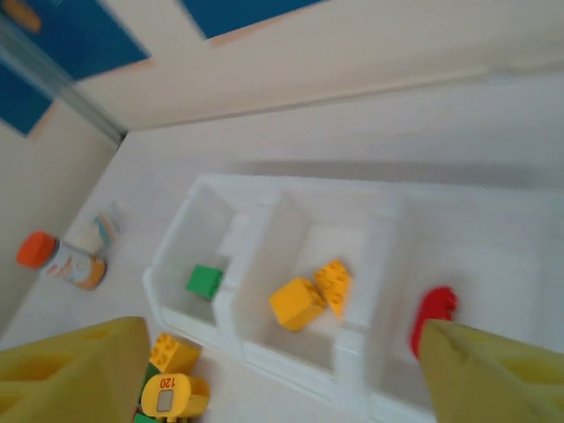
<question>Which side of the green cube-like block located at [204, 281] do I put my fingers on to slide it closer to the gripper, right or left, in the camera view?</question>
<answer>Left.</answer>
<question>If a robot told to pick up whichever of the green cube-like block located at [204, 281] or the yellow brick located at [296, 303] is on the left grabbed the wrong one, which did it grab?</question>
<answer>The yellow brick.</answer>
